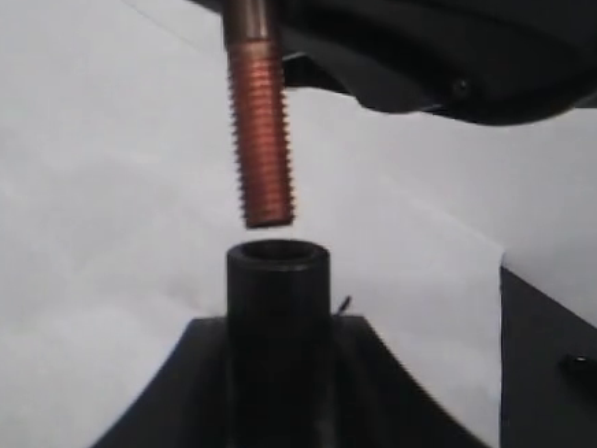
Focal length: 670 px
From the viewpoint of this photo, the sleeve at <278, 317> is 4 in away.
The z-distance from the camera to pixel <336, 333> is 4 in.
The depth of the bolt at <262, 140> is 4 in.
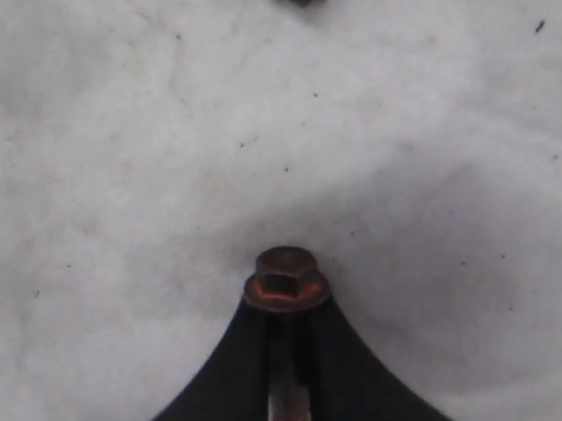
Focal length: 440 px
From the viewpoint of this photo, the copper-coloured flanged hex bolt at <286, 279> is 4 in away.
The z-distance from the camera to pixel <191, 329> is 5 in.
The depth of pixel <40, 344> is 5 in.
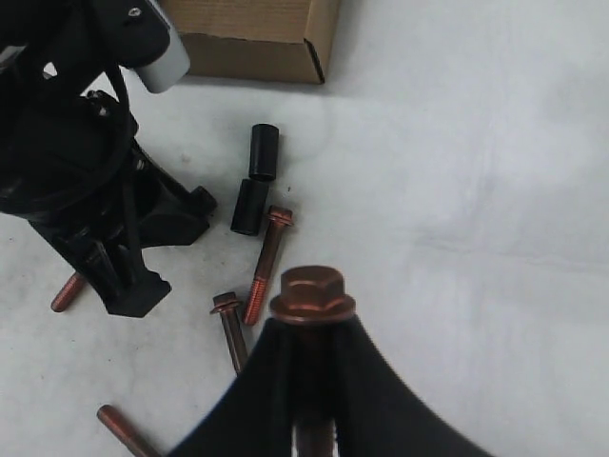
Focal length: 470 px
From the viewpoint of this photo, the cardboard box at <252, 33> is 11 in away.
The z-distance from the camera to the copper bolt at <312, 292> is 4 in.
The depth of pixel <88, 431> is 12 in.
